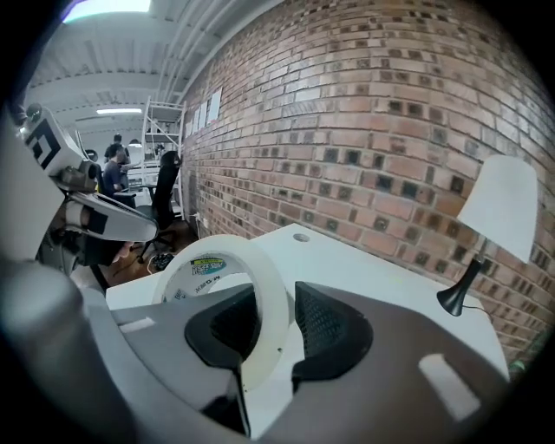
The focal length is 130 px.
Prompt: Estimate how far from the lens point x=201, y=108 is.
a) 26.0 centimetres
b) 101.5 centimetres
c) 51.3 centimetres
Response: b

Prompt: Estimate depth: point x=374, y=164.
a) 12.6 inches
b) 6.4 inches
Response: a

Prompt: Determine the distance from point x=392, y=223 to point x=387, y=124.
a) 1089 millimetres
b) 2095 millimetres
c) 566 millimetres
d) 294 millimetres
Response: d

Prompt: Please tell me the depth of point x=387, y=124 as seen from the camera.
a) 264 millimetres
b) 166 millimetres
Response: a

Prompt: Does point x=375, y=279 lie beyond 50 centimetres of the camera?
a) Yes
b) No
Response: b

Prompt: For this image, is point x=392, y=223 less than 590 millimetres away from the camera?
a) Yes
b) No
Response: a

